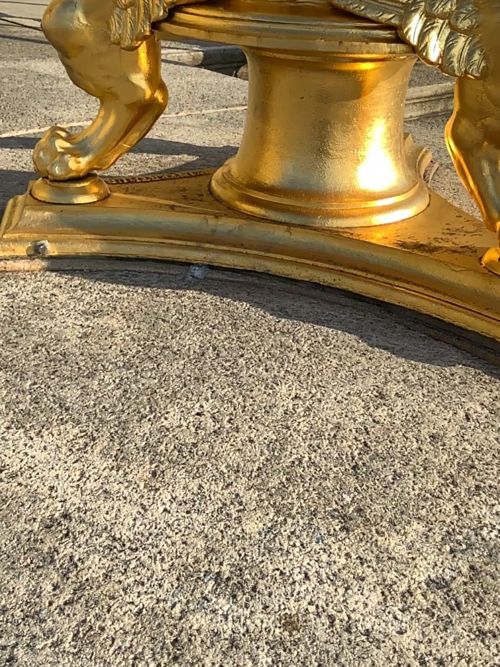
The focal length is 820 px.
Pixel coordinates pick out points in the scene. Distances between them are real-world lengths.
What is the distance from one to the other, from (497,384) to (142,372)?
0.38 metres

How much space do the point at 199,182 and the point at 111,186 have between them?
0.13 m

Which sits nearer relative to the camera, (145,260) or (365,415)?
(365,415)

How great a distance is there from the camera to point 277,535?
0.66 meters

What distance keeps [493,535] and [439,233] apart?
48 centimetres

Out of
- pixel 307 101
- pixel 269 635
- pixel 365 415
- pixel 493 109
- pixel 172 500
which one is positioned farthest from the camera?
pixel 307 101

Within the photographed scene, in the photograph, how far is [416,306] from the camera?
0.99 metres

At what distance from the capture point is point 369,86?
3.45ft

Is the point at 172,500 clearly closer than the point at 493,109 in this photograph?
Yes

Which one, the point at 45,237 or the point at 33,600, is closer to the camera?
the point at 33,600

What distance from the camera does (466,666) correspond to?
0.55 m

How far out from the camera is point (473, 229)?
3.47 feet

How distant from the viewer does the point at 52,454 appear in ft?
2.44

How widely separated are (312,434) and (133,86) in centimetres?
55

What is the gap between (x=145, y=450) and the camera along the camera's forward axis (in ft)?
2.46

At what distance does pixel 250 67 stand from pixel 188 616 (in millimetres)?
781

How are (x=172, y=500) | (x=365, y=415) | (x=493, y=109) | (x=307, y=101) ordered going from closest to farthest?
1. (x=172, y=500)
2. (x=365, y=415)
3. (x=493, y=109)
4. (x=307, y=101)

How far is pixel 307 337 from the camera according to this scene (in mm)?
948

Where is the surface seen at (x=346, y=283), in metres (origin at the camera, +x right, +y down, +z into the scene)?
(0.12, -0.06, 1.03)

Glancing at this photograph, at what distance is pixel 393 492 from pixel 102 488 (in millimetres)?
249

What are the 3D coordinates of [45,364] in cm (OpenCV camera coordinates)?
(-22, 3, 88)

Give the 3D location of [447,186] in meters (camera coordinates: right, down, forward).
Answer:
(0.34, -0.25, 1.42)

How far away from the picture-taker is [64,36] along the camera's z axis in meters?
1.04
